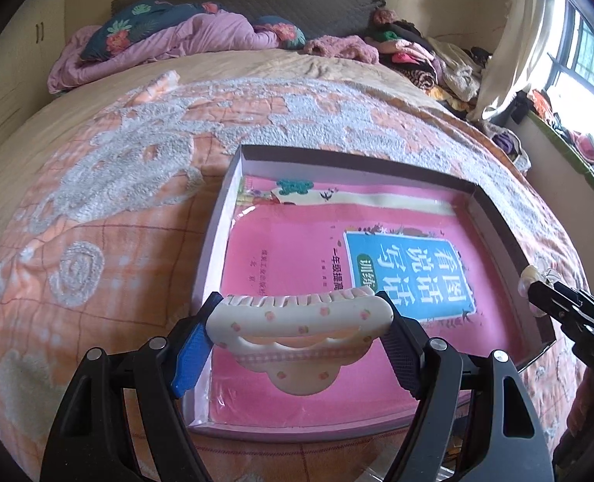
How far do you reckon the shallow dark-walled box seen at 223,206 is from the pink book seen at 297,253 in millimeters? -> About 66 millimeters.
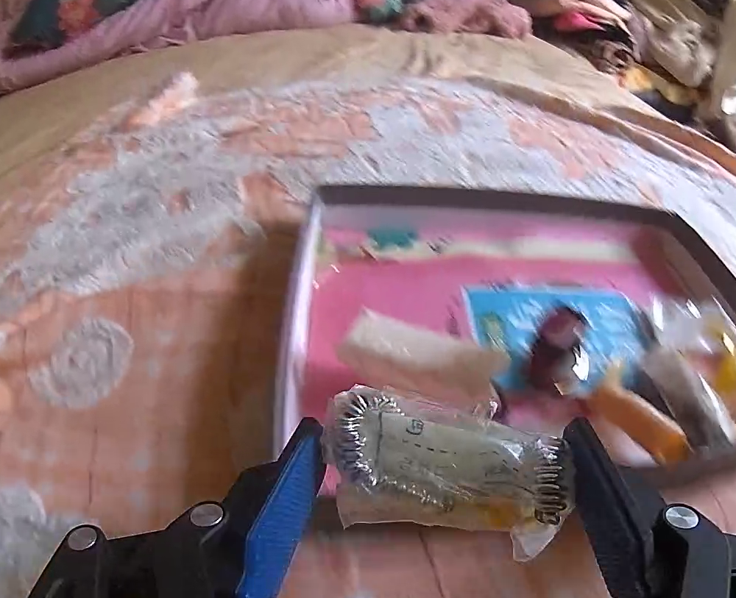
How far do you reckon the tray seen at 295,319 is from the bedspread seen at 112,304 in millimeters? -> About 131 millimeters.
